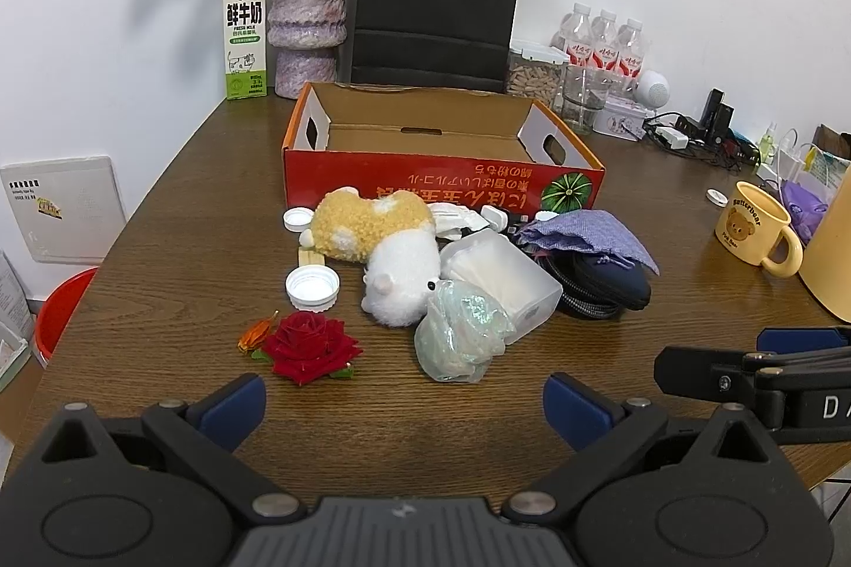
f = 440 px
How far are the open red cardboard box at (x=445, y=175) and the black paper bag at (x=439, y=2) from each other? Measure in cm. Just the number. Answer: 38.3
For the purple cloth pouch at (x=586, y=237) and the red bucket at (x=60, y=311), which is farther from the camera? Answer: red bucket
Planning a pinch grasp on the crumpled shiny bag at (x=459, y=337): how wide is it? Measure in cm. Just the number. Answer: 5.6
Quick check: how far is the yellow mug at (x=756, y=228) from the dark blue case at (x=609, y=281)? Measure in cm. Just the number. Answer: 31.8
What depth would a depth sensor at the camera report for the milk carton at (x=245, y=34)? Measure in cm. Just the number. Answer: 62.3
